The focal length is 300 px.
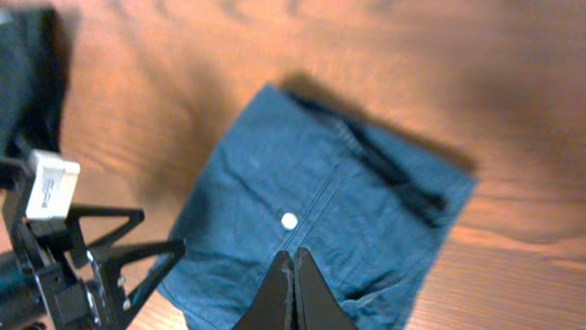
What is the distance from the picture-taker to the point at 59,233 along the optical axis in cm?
22.2

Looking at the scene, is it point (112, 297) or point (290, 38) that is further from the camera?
point (290, 38)

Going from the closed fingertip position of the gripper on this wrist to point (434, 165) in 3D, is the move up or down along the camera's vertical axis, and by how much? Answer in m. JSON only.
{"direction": "up", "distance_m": 0.033}

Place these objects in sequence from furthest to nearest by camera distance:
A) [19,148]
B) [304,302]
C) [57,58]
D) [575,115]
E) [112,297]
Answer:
[57,58] → [19,148] → [575,115] → [112,297] → [304,302]

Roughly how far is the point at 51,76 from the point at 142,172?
217 mm

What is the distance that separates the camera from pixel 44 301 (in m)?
0.190

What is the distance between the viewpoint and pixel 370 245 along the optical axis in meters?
0.281

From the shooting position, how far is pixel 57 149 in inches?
16.58

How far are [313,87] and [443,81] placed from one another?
5.22 inches

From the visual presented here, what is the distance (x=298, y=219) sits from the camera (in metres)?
0.301

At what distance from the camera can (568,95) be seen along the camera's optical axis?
26.7 cm

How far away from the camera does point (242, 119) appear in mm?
324

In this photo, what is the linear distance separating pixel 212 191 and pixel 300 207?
9.9cm

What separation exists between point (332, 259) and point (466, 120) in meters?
0.188

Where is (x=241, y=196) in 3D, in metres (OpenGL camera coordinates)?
(-0.052, -0.035, -0.316)

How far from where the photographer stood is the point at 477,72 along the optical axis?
28.9 centimetres

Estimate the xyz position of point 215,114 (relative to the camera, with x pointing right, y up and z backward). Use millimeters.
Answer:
(-91, 60, -361)

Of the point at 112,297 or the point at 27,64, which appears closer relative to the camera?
the point at 112,297

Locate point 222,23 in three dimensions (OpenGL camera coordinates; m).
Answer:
(-0.085, 0.177, -0.374)

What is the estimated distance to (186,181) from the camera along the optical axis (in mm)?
361

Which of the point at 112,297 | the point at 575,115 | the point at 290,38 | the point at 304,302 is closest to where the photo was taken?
the point at 304,302

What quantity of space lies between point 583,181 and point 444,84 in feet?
0.471

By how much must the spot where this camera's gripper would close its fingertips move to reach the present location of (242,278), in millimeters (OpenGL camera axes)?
(-50, -85, -216)

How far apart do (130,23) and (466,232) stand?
49.1 cm

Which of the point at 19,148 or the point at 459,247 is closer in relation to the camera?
the point at 459,247

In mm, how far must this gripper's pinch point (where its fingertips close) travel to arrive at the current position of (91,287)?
176

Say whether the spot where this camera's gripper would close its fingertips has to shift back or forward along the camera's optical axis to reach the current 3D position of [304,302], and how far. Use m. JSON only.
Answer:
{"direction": "back", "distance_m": 0.032}
